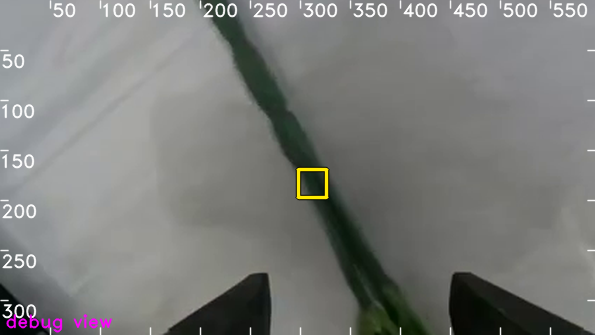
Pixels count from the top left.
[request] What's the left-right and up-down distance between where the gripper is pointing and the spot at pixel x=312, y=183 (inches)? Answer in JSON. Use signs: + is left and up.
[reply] {"left_in": 0.5, "up_in": 0.9}
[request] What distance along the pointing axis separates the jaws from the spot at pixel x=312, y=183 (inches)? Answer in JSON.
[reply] {"estimate_in": 0.8}
